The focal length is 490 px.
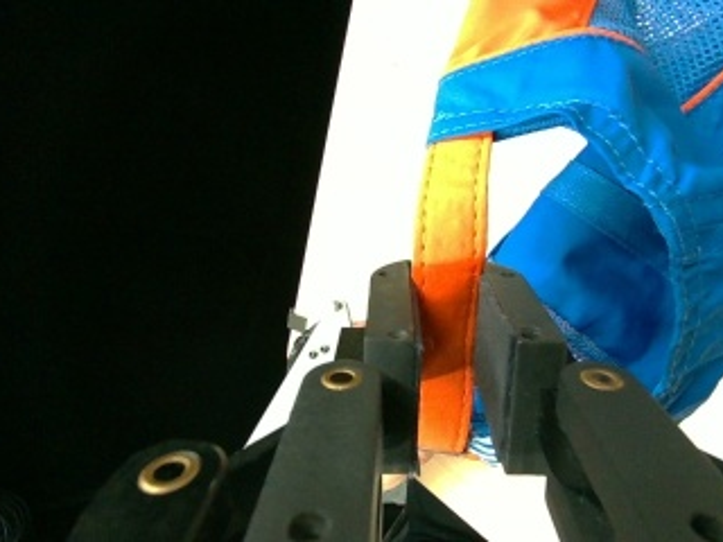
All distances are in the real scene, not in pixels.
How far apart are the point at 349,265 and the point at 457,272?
0.452 m

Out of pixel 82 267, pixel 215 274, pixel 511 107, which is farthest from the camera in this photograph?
pixel 215 274

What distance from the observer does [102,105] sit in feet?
3.264

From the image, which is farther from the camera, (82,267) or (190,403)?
(190,403)

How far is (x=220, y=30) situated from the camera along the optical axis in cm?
106.7

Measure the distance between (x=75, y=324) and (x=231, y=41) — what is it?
696 millimetres

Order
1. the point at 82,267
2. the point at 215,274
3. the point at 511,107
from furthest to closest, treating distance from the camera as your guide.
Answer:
the point at 215,274
the point at 82,267
the point at 511,107

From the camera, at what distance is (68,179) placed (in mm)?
1003

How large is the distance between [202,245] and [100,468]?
60.1cm

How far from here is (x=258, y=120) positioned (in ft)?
3.843

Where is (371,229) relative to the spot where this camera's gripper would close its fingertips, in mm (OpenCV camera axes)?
(-6, -51, 414)

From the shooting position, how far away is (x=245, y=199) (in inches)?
47.85

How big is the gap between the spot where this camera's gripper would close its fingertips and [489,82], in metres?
0.051

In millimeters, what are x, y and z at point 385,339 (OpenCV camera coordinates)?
(4, 11, 76)

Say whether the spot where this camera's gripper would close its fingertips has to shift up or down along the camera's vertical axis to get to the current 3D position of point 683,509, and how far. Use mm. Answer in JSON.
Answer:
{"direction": "down", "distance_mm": 17}

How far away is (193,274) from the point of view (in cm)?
120.8

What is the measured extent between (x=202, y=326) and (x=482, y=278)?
4.087 feet

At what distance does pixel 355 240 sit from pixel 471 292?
0.447m

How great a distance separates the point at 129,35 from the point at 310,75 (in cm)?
39.4

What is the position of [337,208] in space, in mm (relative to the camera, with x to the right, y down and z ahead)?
(-27, -73, 581)

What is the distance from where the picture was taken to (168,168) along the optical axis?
1.097 meters

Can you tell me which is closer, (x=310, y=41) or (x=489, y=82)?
(x=489, y=82)

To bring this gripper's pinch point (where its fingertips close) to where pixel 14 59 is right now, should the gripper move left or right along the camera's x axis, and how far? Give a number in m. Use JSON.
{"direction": "left", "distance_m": 0.625}

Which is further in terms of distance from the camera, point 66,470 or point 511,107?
point 66,470

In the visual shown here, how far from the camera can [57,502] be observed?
3.956ft

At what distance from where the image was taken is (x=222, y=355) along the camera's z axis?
132.2 centimetres

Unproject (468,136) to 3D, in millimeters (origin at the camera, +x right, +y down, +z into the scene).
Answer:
(24, -30, 107)
